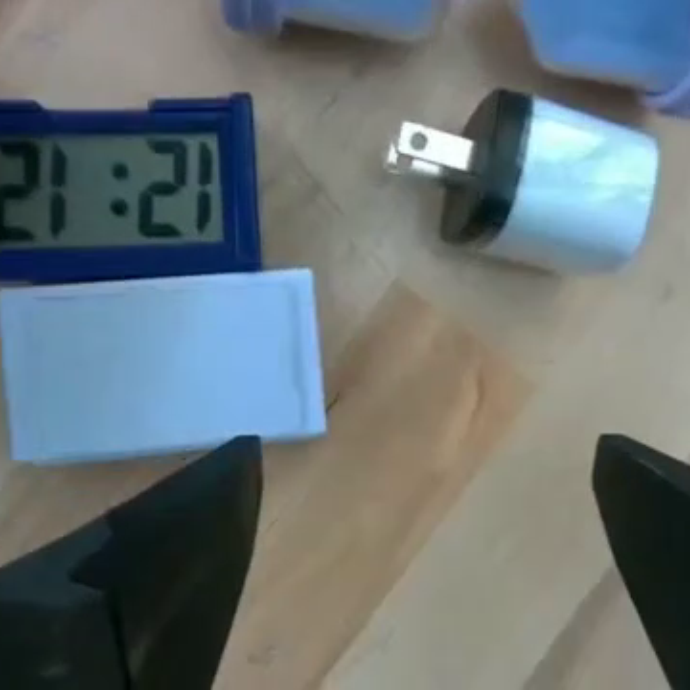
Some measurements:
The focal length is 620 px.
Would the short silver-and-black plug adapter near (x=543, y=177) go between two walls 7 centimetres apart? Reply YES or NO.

YES.

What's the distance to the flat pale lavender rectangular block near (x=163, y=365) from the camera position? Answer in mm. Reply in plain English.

The flat pale lavender rectangular block near (x=163, y=365) sits 120 millimetres from the camera.

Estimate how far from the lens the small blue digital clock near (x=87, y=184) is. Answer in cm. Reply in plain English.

Along the camera's viewing axis, the small blue digital clock near (x=87, y=184) is 11.7 centimetres out.

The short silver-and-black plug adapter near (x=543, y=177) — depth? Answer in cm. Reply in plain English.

Along the camera's viewing axis, the short silver-and-black plug adapter near (x=543, y=177) is 11.5 centimetres out.

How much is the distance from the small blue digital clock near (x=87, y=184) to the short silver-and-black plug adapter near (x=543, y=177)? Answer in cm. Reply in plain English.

Measured in 3D, the distance from the small blue digital clock near (x=87, y=184) to the short silver-and-black plug adapter near (x=543, y=177) is 8.6 centimetres.

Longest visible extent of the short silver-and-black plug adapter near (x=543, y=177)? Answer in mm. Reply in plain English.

A ruler laid along the short silver-and-black plug adapter near (x=543, y=177) would read about 52 millimetres.

